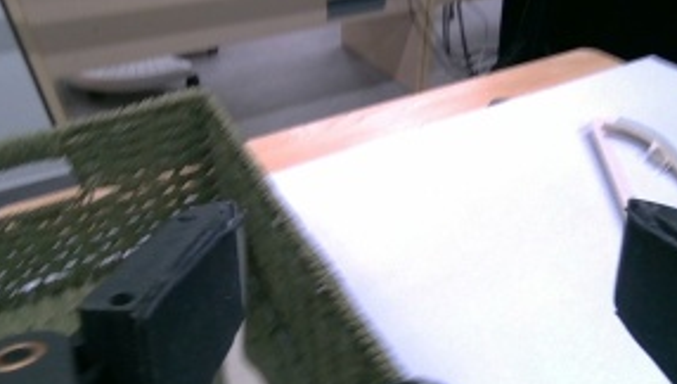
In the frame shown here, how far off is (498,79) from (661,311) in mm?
632

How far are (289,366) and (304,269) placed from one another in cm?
10.5

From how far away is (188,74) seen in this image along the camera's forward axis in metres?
1.884

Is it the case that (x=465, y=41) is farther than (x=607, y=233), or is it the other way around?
(x=465, y=41)

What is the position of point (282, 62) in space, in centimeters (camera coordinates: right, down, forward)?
(-22.4, -52.6, 213.0)

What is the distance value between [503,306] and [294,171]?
0.742 feet

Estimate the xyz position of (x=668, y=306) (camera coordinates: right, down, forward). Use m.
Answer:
(0.055, 0.019, 0.081)

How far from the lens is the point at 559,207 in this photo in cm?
42.9

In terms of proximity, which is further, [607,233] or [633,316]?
[607,233]

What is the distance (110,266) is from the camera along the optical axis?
375 mm

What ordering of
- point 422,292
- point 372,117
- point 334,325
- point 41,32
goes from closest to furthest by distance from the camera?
point 334,325
point 422,292
point 372,117
point 41,32

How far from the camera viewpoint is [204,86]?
197.0 cm

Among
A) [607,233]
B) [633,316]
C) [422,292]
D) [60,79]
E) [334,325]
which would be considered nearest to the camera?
[633,316]

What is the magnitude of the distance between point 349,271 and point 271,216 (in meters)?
0.133

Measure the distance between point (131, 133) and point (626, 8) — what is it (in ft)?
4.140

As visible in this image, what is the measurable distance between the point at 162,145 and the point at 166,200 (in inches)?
1.73

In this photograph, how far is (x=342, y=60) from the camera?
2.140m

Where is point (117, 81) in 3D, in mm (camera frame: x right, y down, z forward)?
(-733, -366, 1770)

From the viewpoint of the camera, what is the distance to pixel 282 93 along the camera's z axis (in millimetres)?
1903

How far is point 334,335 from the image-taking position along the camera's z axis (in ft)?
0.715

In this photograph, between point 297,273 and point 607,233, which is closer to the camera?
point 297,273

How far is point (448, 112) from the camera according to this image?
603 mm

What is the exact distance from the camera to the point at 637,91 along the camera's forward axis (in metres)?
0.600
